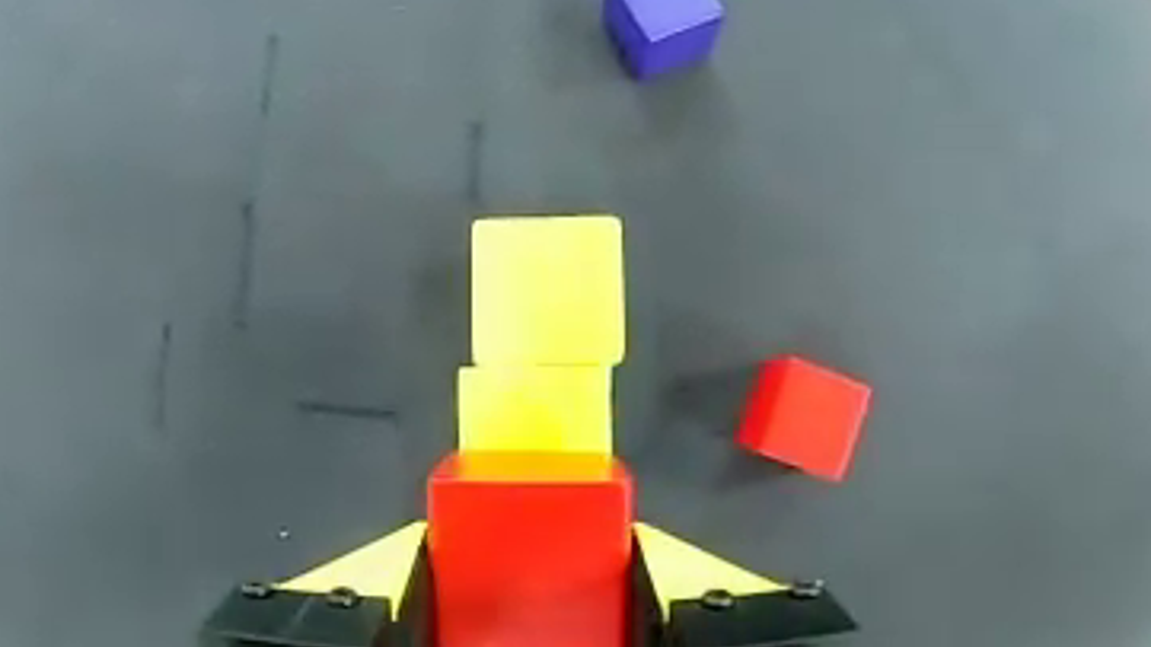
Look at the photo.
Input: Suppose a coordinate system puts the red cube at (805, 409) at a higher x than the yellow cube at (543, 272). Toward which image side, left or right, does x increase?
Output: right
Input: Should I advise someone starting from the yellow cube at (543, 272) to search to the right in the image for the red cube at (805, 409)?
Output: yes
